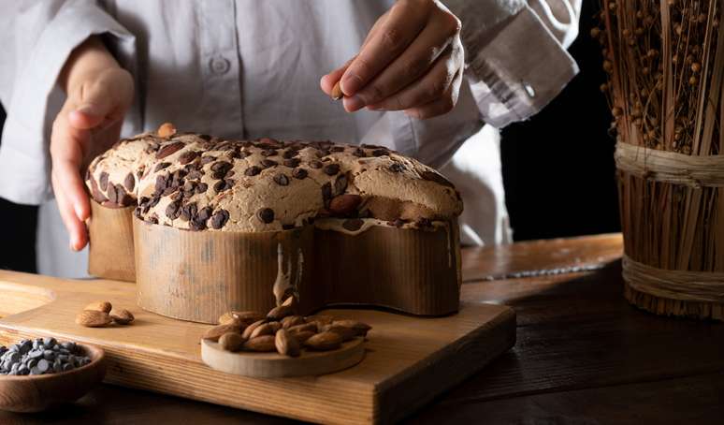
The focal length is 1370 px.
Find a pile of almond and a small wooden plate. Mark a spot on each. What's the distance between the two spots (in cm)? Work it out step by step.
Pile of almond: at (282, 330), depth ≈ 93.7 cm
Small wooden plate: at (283, 361), depth ≈ 92.1 cm
Difference in the image plane ≈ 1.9 cm
Depth difference = 93.7 − 92.1 = 1.6 cm
Distance = √(difference in the image plane² + depth difference²) = √(1.9² + 1.6²) = 2.5 cm
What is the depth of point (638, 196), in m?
1.16
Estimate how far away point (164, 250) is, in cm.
105.2
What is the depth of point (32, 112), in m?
1.38
